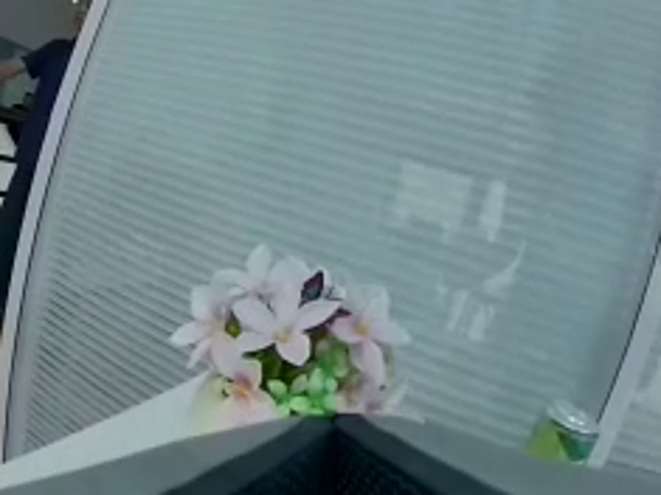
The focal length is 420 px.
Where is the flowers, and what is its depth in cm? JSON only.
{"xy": [291, 330], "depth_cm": 27.2}
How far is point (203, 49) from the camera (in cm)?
73.7
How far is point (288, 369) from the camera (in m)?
0.271
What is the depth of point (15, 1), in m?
2.186
